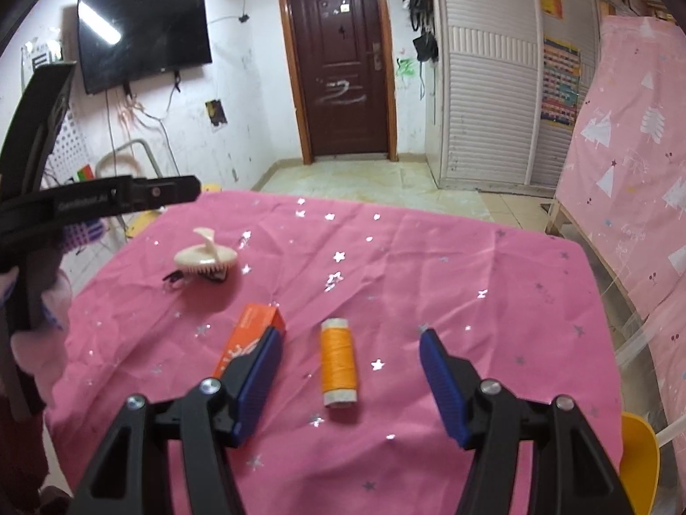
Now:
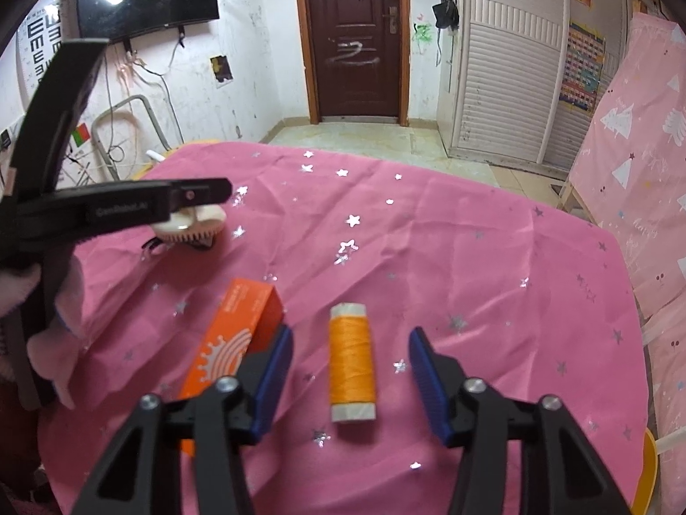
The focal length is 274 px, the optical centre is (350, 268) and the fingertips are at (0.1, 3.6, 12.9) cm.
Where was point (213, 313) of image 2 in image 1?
[229, 333]
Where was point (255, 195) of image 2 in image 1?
[257, 238]
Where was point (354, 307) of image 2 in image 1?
[339, 321]
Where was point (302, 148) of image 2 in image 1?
[295, 195]
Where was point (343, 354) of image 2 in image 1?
[330, 354]
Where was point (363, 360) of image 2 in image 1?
[346, 358]
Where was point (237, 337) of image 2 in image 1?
[249, 346]
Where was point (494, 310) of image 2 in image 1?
[456, 318]
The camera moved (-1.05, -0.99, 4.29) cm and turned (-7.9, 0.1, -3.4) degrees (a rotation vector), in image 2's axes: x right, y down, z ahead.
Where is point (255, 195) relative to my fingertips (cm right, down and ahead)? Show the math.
Same point in image 1: (257, 238)
Lens distortion: small
With the camera's turn undone = (257, 238) rotated by (7.9, -0.1, 3.4) degrees = (257, 193)
Disparity in x = 257 − 255 = 2 px, too small to triangulate
Depth ≈ 22.2 cm
Right of the camera ≈ -8.3 cm
Down from the camera ≈ -6.4 cm
From the fingertips = (right, down, depth) − fingertips = (-8.3, -6.4, 22.2) − (0.1, 3.6, 12.9) = (-8.4, -10.0, 9.3) cm
Between the fingers? no
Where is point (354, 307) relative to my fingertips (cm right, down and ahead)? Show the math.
Same point in image 1: (339, 321)
Lens distortion: small
With the camera's turn undone = (339, 321) rotated by (7.9, -0.1, 3.4) degrees = (337, 282)
Disparity in y = 282 − 307 = -25 px
Pixels from centre = 282 − 268 = 14 px
Depth = (focal length × move down − pixels from centre × move ahead) ÷ disparity = (274 × (-0.99) − 14 × 4.29) ÷ (-25) = (-271.26 − 60.06) ÷ (-25) = -331.32 ÷ (-25) = 13.3 cm
Right of the camera = (x − centre x) × depth ÷ focal length = (354 − 350) × 13.3 ÷ 274 = 0.2 cm
Down from the camera = (y − centre y) × depth ÷ focal length = (307 − 268) × 13.3 ÷ 274 = 1.9 cm
From the fingertips = (right, down, depth) − fingertips = (0.2, 1.9, 13.3) − (0.1, 3.6, 12.9) = (0.1, -1.7, 0.4) cm
Between the fingers? maybe
